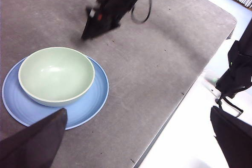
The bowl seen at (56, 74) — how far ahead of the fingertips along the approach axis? approx. 12.0 inches
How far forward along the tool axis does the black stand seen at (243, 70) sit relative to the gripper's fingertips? approx. 13.5 inches
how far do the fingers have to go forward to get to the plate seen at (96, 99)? approx. 10.4 inches
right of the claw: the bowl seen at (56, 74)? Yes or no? no
